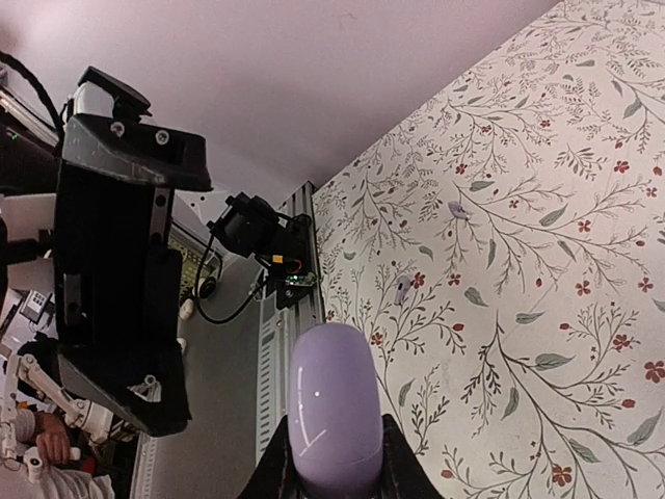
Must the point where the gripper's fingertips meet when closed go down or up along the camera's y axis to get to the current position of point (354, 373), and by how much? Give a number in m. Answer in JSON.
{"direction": "up", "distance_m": 0.024}

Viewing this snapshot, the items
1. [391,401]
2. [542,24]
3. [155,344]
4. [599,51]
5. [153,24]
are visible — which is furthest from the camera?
[153,24]

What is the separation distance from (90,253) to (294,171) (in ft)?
2.030

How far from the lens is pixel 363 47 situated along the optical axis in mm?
584

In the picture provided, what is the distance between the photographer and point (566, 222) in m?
0.279

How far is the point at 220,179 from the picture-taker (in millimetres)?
719

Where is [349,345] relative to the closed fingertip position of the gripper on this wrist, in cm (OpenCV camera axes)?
(0.3, -2.9, -1.2)

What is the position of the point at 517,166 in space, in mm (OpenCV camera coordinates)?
(211, -92, 360)

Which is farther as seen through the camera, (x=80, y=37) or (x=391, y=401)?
(x=80, y=37)

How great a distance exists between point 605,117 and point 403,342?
337 mm

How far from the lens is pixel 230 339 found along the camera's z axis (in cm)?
59.0

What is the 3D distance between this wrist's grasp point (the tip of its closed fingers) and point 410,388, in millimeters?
235

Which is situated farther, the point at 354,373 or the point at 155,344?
the point at 155,344

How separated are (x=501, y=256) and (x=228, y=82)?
561mm

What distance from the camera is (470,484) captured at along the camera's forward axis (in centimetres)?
21.2

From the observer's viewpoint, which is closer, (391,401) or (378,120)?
(391,401)

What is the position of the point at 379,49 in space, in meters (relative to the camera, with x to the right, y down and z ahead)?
(0.087, -0.369, 0.587)

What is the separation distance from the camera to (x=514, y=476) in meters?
0.194

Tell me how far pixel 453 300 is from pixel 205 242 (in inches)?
25.17

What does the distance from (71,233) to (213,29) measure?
57.6 cm

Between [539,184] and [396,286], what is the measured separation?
7.68 inches

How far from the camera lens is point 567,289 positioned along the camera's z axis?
0.248 metres

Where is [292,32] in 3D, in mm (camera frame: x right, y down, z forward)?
(-73, -387, 558)

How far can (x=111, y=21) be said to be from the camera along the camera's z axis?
1.576ft

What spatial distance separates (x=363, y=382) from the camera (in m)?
0.075

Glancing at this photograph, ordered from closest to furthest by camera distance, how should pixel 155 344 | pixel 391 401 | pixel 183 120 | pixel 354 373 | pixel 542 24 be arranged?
pixel 354 373 < pixel 155 344 < pixel 391 401 < pixel 542 24 < pixel 183 120

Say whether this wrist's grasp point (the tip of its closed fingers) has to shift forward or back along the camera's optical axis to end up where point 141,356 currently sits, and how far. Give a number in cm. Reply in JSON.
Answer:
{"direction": "forward", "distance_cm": 5.7}
